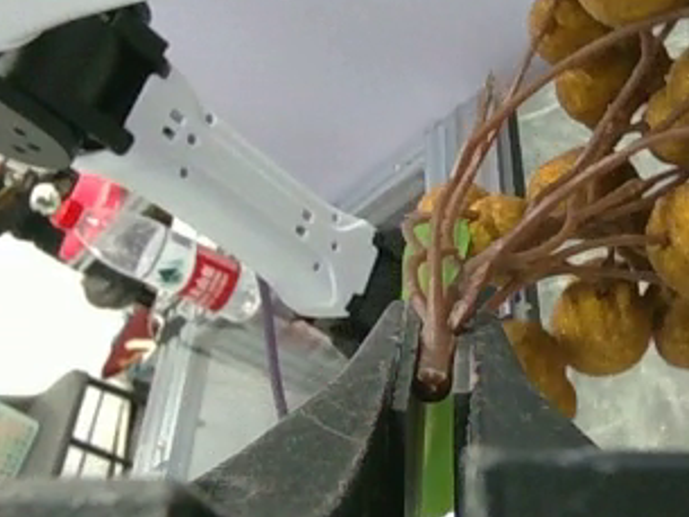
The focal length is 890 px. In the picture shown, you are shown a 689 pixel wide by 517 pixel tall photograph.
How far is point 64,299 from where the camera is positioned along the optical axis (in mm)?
3074

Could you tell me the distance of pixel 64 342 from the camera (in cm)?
301.4

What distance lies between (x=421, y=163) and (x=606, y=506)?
33.98 inches

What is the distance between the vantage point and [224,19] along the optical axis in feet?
2.699

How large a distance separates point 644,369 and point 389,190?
1.384 feet

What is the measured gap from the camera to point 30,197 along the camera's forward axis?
161.1cm

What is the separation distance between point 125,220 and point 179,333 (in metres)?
0.232

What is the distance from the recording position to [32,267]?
306.3cm

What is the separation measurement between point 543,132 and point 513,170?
0.042m

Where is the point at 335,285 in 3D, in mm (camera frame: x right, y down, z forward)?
(-4, 16, 566)

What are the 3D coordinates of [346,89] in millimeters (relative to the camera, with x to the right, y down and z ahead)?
(4, -167, 877)

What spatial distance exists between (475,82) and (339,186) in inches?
8.11

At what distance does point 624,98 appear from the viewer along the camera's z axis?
0.172 meters

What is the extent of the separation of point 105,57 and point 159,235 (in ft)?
1.808

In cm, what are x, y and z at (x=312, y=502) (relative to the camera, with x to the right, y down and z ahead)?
(-0.2, 1.9, 7.2)

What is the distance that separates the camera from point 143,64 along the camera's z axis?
0.459m

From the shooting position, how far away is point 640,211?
0.170m

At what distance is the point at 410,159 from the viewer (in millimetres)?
906
